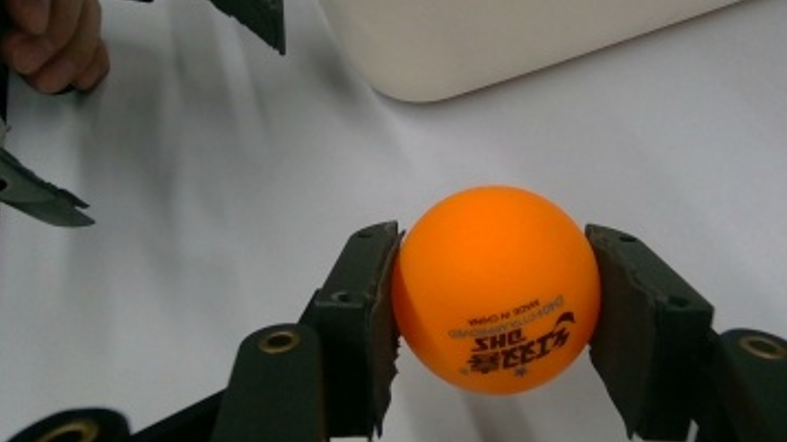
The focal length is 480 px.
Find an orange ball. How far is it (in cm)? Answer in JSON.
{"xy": [493, 273], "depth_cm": 6.6}
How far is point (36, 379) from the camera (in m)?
0.152
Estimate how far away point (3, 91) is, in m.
0.225
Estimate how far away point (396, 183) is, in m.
0.185
